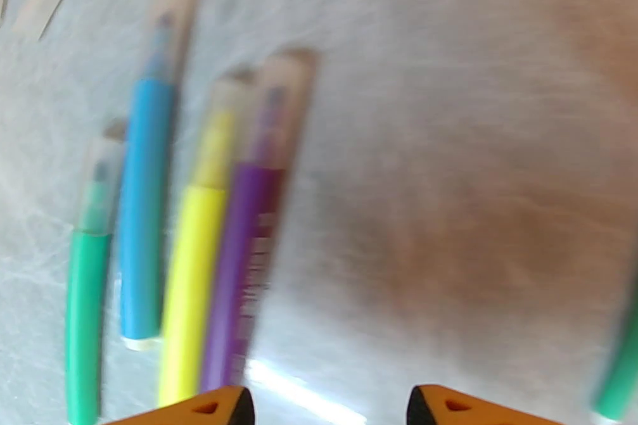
Is there more horizontal room between the yellow pen seen at x=187, y=293 and the right edge of the photo than between it and the left edge? Answer in JSON. -> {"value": "yes"}
Of two statements, 'the yellow pen seen at x=187, y=293 is left of the centre' and 'the yellow pen seen at x=187, y=293 is right of the centre', which is true, the second or the first? Answer in JSON. -> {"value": "the first"}
With y measured upward from the image's bottom edge, which of the blue pen seen at x=140, y=205 or the yellow pen seen at x=187, y=293 comes first when sorting by y descending? Answer in JSON. -> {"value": "the blue pen"}
If a banner gradually covered the image from the top down, which of the yellow pen seen at x=187, y=293 or the blue pen seen at x=140, y=205 would be hidden first? Answer in JSON. -> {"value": "the blue pen"}
Were the translucent pen cap seen at x=106, y=151 dragged directly away from the gripper, would it drift right or left in this view? Answer in JSON. -> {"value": "left"}
